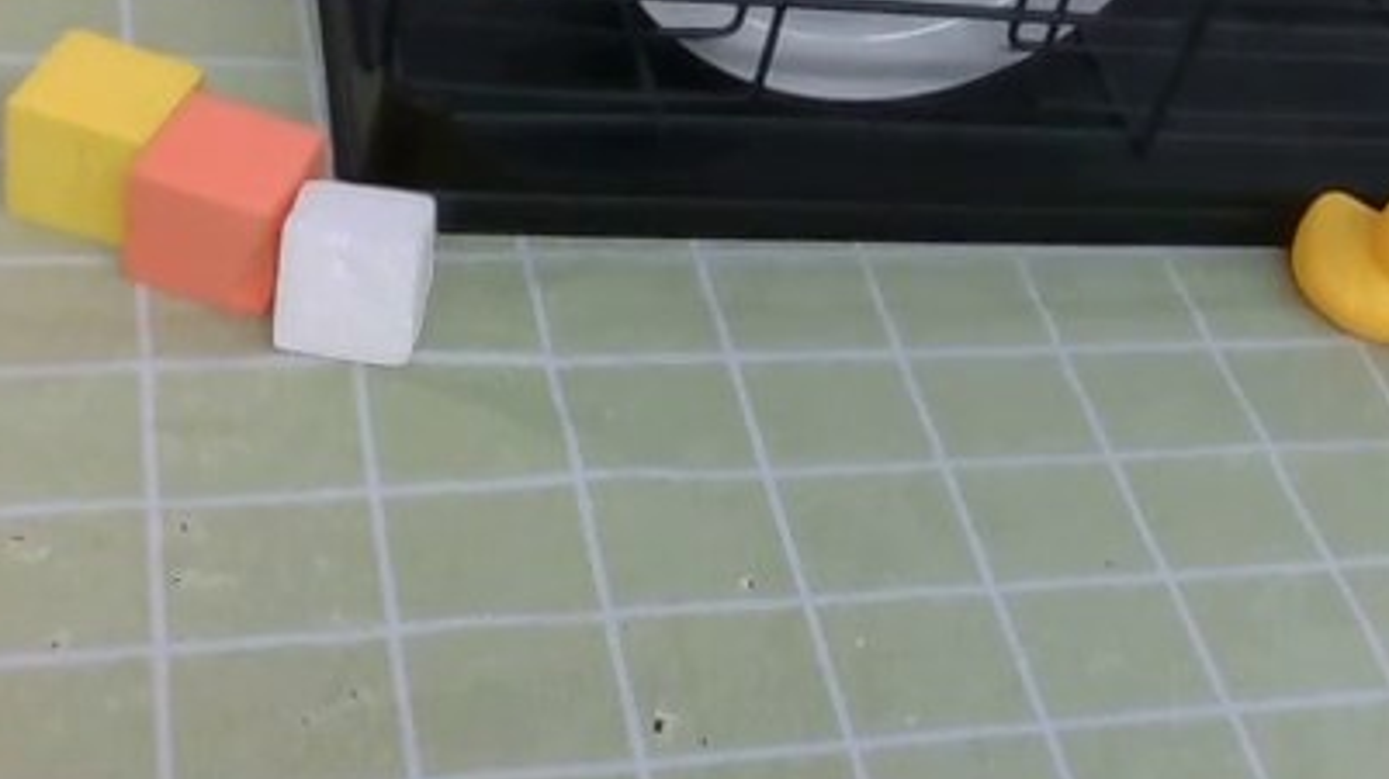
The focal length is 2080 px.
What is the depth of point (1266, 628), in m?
0.52
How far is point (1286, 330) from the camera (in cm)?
61.1
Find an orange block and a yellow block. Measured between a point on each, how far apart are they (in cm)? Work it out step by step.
Orange block: pixel (213, 188), depth: about 49.7 cm
Yellow block: pixel (98, 95), depth: about 51.2 cm
Gap in the image plane: about 3.9 cm
Depth gap = 51.2 - 49.7 = 1.5 cm
Straight-line distance = sqrt(gap in the image plane^2 + depth gap^2) = sqrt(3.9^2 + 1.5^2) = 4.2 cm
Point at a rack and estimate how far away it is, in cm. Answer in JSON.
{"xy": [1345, 25], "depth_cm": 73.8}
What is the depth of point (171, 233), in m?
0.50
